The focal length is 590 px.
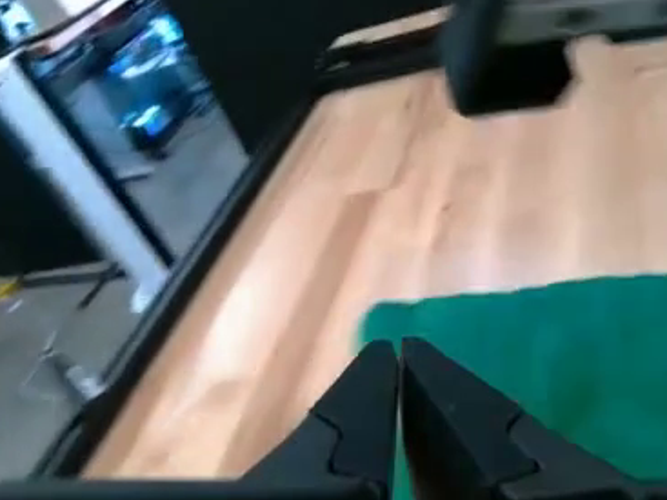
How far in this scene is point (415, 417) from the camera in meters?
0.087

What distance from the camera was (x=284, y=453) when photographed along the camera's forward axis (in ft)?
0.210

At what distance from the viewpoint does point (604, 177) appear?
0.425 meters

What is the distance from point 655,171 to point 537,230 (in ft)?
0.308

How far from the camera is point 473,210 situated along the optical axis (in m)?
0.458

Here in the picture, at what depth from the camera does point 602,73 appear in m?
0.544

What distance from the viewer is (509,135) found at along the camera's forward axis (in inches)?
20.49

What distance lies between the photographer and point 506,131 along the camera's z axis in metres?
0.529

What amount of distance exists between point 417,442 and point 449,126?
52.1cm

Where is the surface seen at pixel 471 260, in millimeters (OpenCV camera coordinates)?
(97, 8, 412)

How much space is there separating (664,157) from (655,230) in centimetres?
8.2

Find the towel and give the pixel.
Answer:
(598, 371)

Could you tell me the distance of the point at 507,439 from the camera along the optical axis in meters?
0.066

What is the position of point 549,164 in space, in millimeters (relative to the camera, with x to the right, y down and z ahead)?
(172, -68, 463)

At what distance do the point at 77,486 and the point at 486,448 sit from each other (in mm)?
44
